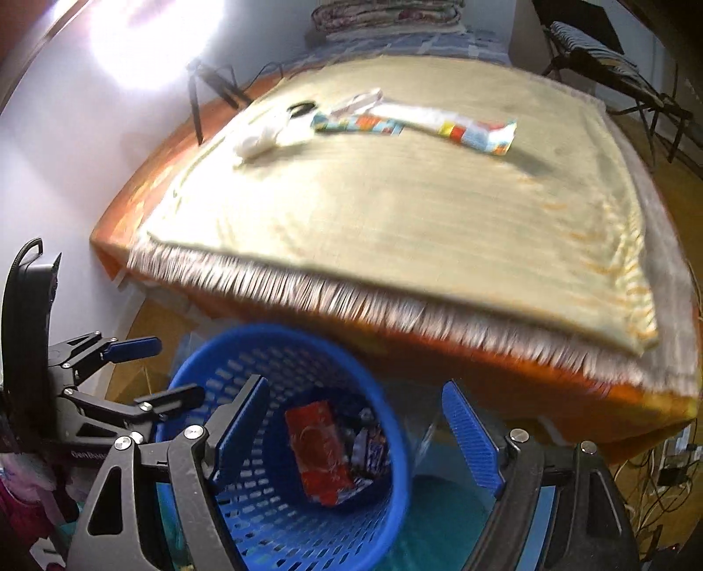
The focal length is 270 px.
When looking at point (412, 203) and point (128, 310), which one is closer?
point (412, 203)

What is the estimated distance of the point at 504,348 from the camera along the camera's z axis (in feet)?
0.43

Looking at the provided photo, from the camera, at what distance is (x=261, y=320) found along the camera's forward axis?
235mm

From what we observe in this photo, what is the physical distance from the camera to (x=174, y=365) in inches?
21.79

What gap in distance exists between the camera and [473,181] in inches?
6.90

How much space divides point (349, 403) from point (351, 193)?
0.30 m

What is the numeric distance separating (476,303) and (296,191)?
168 millimetres

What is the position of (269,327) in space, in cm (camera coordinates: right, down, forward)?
(-7.2, 1.9, 22.4)

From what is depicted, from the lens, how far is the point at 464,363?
0.472 ft

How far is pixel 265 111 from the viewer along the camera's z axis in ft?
1.10

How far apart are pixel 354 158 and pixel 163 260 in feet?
0.74

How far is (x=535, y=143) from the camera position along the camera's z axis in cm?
18.4

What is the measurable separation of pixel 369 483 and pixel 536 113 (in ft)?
1.77

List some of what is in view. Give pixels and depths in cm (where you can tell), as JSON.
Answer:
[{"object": "teal mat", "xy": [439, 518]}, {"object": "red packet", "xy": [321, 448], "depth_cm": 34.3}, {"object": "long colourful wrapper", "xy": [462, 129], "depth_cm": 18.5}, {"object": "blue perforated basket", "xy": [206, 364], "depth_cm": 24.3}, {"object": "smaller patterned wrapper", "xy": [356, 125], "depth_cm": 23.2}, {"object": "dark snack wrapper", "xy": [371, 448], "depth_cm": 32.3}]

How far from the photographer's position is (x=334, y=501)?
30.6cm

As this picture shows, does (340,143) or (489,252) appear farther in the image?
(340,143)

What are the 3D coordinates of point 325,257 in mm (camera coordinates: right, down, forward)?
(-18, -31, 174)

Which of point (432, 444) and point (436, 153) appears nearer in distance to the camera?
point (436, 153)
